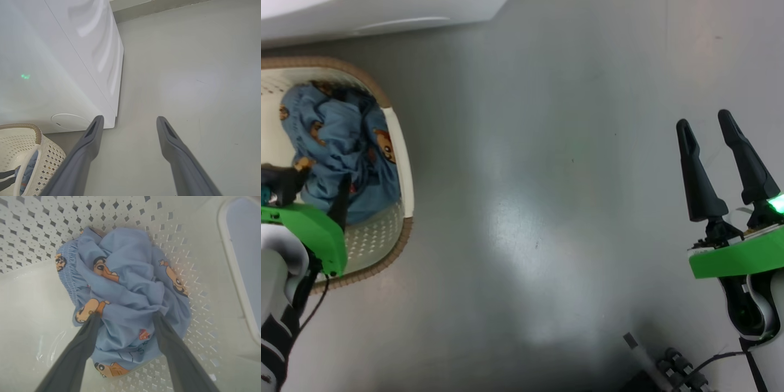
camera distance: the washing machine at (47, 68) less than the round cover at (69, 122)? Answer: yes
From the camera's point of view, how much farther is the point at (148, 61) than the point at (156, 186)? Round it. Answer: 10 inches
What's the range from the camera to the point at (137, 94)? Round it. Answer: 18 inches
